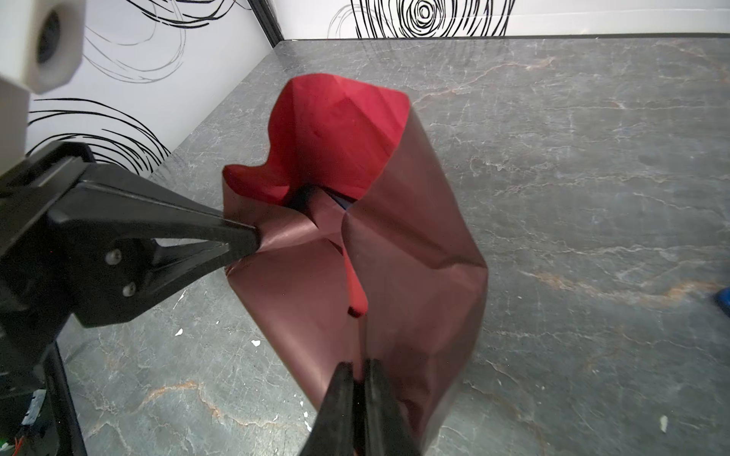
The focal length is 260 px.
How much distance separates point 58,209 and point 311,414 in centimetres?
21.7

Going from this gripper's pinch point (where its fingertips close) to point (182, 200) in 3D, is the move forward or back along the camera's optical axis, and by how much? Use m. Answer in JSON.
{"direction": "forward", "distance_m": 0.039}

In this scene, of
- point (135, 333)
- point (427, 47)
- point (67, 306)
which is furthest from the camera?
point (427, 47)

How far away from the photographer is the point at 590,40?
33.1 centimetres

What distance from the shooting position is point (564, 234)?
23.0 centimetres

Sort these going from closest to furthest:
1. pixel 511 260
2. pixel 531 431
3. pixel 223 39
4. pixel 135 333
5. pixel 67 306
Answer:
pixel 67 306 < pixel 531 431 < pixel 511 260 < pixel 135 333 < pixel 223 39

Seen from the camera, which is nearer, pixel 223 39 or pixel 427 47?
pixel 427 47

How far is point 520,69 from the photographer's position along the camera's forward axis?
0.346 meters

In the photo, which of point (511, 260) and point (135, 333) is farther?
point (135, 333)

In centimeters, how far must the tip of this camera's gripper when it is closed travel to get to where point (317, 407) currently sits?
2.7

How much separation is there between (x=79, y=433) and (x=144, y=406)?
0.291ft

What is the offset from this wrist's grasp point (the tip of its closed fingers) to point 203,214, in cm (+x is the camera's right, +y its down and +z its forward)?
(-8.2, -5.7, 4.0)

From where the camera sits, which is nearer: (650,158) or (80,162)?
(80,162)

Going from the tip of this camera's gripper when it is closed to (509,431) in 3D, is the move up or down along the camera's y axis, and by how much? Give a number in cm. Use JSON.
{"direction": "down", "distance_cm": 8.4}

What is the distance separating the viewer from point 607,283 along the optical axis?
20.3 centimetres

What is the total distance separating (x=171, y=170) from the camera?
0.524 meters

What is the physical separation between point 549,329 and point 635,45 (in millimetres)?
348

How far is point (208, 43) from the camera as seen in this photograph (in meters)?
0.601

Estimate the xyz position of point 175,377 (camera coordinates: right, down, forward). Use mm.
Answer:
(-204, 158, 286)

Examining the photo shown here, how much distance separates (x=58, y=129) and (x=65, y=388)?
1.403ft

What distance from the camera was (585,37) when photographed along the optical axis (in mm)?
343

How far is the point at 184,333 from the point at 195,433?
10.5 centimetres

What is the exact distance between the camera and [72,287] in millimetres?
114

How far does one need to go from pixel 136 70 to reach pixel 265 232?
623mm

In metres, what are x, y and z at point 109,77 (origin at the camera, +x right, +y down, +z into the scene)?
(-0.485, -0.273, 0.498)

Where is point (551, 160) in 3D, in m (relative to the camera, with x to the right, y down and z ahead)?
(0.205, -0.066, 0.268)

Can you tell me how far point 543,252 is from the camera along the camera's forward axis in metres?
0.229
